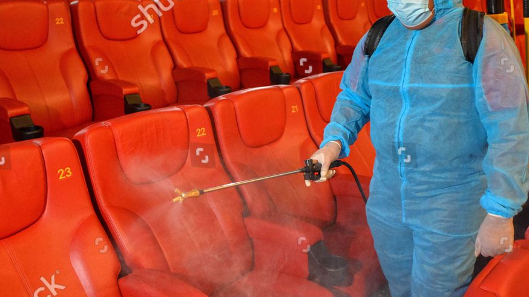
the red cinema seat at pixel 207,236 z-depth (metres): 1.81
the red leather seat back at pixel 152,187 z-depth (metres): 1.76
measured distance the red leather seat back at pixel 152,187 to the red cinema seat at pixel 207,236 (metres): 0.22
